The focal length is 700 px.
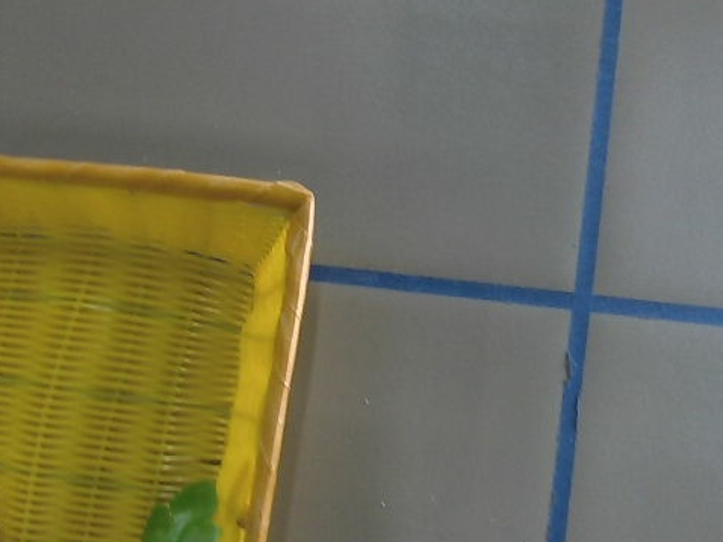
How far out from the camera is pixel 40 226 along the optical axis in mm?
403

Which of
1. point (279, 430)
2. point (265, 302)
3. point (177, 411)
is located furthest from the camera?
point (177, 411)

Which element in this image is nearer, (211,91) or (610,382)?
(610,382)

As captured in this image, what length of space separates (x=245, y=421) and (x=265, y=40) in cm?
21.8

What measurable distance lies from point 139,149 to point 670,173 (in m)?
0.303

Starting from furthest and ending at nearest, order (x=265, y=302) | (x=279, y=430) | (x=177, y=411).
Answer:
(x=177, y=411), (x=265, y=302), (x=279, y=430)

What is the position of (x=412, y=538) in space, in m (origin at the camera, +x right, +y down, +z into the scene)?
(0.028, 0.147, 0.380)

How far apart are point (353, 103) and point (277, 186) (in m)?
0.087

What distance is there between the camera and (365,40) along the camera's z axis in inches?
16.10

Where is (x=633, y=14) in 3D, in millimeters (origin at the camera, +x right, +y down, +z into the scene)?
(155, -146, 397)

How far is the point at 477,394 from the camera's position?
1.261 feet

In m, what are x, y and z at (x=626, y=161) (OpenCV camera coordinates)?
(0.149, -0.062, 0.390)

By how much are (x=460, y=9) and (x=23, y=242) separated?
28.1 cm

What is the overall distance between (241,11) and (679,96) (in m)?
0.256

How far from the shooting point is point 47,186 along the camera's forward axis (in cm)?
38.2

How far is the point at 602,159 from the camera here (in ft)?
1.282

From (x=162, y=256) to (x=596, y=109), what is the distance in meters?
0.258

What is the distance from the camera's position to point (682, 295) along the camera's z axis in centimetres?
38.0

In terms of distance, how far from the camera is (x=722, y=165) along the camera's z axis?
385mm

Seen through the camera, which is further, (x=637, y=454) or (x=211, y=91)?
(x=211, y=91)

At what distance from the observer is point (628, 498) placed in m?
0.373

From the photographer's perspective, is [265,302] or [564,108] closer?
[265,302]

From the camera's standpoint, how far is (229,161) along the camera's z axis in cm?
40.9
